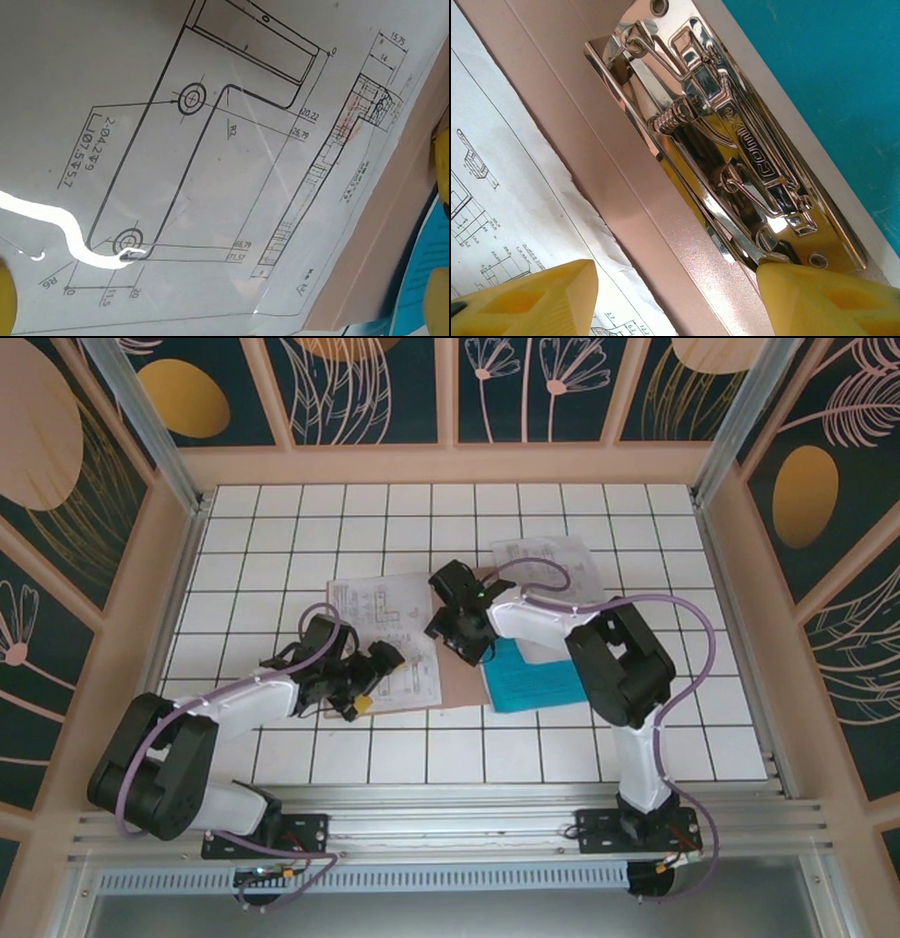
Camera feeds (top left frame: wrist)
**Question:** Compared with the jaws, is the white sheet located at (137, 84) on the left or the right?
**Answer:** left

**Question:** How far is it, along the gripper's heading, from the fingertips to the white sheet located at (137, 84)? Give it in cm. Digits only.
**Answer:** 1.9

